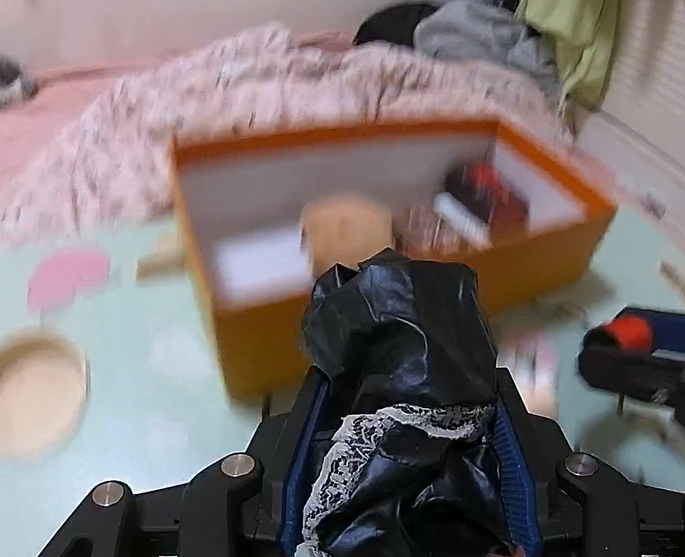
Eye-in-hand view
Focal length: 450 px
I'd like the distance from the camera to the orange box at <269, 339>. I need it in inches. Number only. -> 6.6
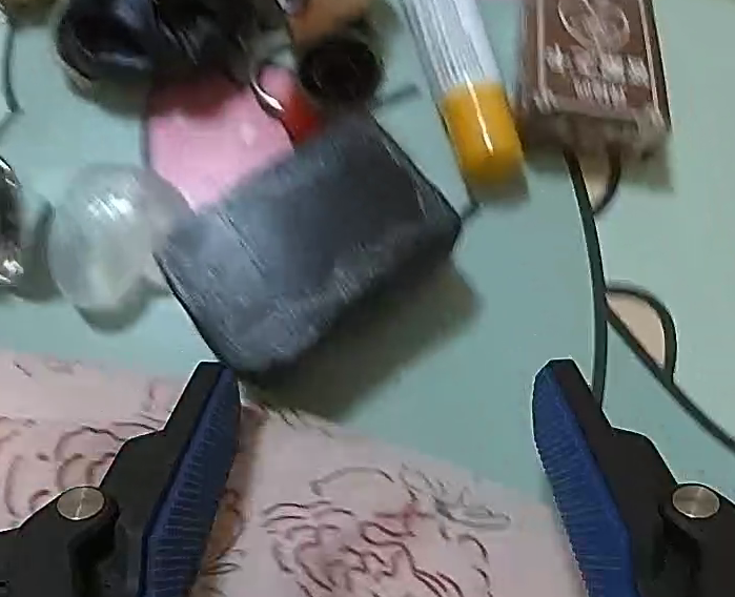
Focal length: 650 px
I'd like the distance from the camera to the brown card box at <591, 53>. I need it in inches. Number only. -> 6.0
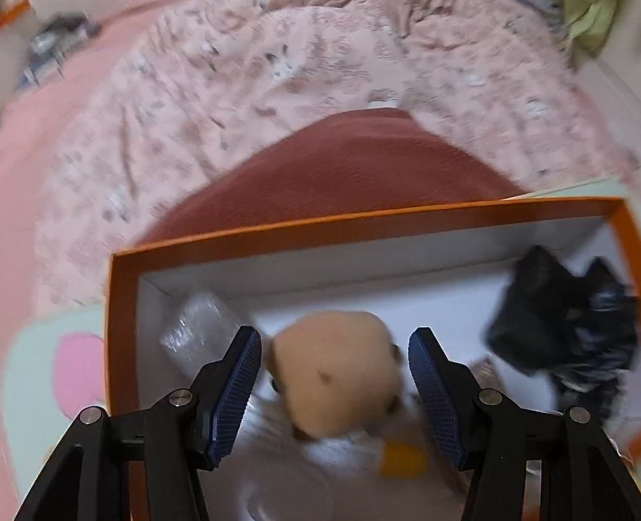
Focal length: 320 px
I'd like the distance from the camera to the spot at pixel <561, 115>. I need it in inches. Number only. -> 16.6
